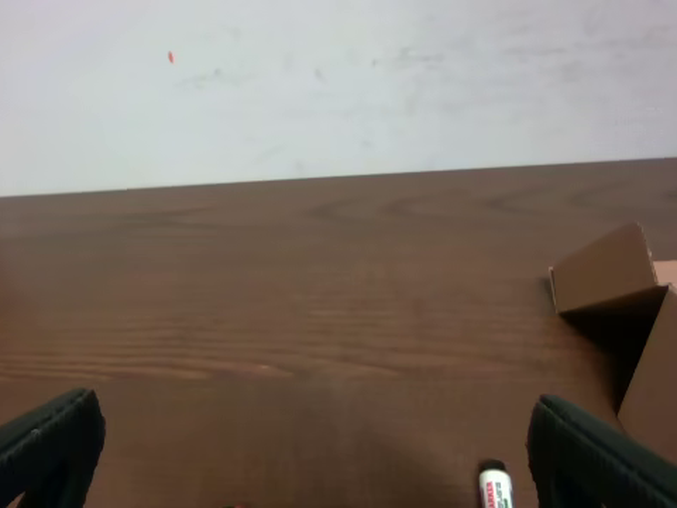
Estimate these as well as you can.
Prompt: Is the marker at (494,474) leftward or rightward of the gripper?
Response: right

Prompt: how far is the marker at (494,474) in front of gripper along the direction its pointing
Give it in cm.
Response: 9.3

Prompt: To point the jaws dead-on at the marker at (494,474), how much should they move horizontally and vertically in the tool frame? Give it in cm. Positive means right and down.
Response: (9.7, 13.7)

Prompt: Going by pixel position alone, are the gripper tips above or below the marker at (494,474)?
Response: above

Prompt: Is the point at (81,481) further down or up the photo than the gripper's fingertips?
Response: down

